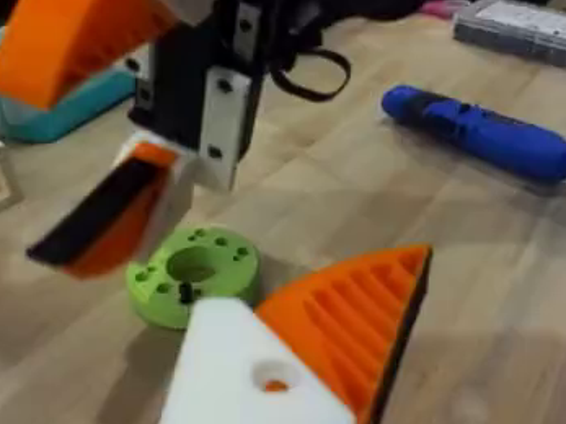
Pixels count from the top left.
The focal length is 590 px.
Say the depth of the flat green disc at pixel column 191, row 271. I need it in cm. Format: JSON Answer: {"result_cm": 43.0}
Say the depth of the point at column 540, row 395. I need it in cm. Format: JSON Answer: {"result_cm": 33.8}
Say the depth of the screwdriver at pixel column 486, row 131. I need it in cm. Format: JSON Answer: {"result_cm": 53.5}
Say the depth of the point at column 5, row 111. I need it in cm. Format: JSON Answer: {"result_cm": 56.0}
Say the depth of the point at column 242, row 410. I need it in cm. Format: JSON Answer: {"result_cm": 10.1}
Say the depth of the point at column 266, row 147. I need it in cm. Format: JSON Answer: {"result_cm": 58.2}
